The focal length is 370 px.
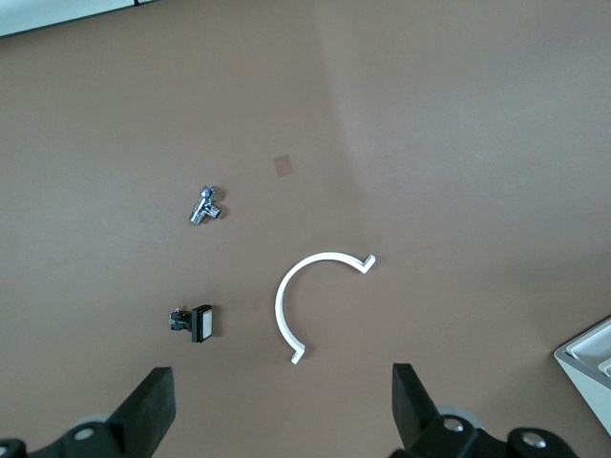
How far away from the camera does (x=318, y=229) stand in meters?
0.560

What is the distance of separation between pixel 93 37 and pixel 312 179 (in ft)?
1.326

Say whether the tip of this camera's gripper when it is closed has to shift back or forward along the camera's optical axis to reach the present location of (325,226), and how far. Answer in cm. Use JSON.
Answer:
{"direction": "forward", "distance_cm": 39.5}

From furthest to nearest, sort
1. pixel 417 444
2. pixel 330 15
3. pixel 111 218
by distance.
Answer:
1. pixel 111 218
2. pixel 330 15
3. pixel 417 444

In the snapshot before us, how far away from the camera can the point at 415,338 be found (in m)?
0.559

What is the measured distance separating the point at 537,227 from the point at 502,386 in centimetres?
24.5

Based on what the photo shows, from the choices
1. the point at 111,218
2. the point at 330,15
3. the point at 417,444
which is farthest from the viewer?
the point at 111,218

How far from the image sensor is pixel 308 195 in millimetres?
558

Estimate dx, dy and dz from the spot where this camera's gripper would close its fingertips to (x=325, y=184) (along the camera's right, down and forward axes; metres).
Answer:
(0.035, -0.135, 0.391)

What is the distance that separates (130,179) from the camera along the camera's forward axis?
57.3 centimetres

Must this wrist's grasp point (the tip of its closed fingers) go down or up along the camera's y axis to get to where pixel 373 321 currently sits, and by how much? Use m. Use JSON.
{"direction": "down", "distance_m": 0.071}

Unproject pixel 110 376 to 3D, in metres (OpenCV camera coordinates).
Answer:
(-0.320, 0.231, 0.591)

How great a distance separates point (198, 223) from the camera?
0.561 metres

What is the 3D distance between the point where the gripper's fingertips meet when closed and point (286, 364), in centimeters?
43.2

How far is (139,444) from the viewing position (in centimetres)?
12.0

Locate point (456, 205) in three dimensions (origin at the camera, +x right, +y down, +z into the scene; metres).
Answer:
(0.219, -0.041, 0.545)

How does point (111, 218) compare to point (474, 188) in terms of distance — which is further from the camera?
point (111, 218)

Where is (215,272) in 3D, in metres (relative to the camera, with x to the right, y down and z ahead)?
(-0.144, 0.061, 0.573)

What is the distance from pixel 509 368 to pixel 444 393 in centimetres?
10.4

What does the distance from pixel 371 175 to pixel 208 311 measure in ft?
1.047

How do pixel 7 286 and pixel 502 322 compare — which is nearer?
pixel 502 322

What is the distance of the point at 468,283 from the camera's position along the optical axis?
1.804ft

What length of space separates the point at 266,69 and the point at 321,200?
0.700 ft

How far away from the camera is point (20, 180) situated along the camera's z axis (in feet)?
1.914

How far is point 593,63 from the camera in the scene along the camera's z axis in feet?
1.716

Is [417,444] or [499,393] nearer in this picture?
[417,444]
